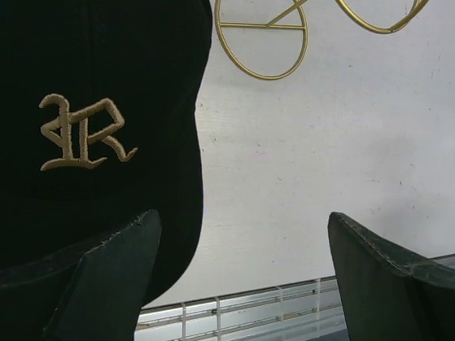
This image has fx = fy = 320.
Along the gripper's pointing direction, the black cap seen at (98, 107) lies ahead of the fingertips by 1.4 inches.
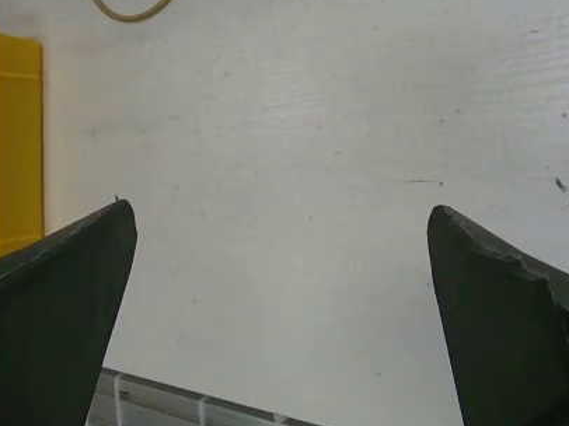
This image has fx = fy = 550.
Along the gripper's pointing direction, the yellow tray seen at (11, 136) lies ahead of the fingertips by 9.5 inches.
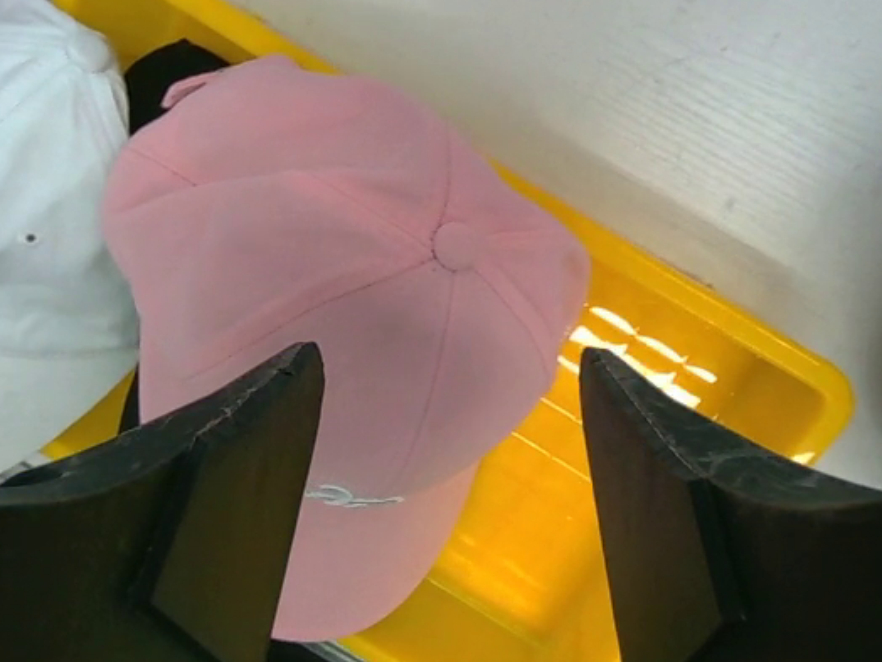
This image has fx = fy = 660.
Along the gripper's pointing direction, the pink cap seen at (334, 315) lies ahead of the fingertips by 1.4 inches.
